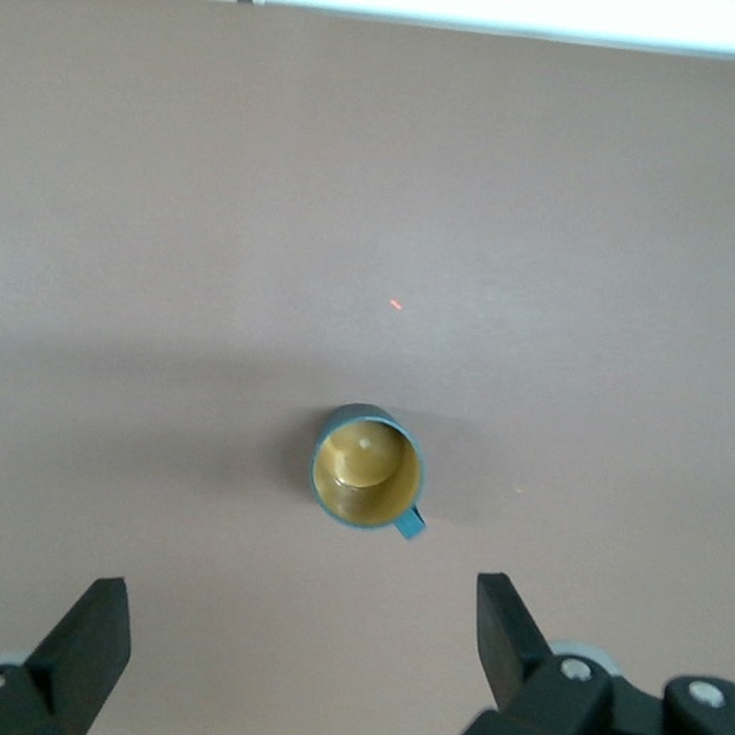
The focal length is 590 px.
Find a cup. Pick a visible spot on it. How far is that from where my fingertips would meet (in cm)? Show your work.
Where the fingertips would meet: at (303, 585), depth ≈ 16.4 cm
Cup: at (366, 460), depth ≈ 51.3 cm
Forward = object depth - fingertip depth = 51.3 - 16.4 = 34.9 cm
Right of the fingertips ≈ 3.2 cm
Down from the fingertips ≈ 1.8 cm
Total distance = √(forward² + right² + down²) = √(34.9² + 3.2² + 1.8²) = 35.1 cm
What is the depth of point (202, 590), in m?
0.522
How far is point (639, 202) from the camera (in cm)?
50.3
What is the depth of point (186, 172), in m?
0.500
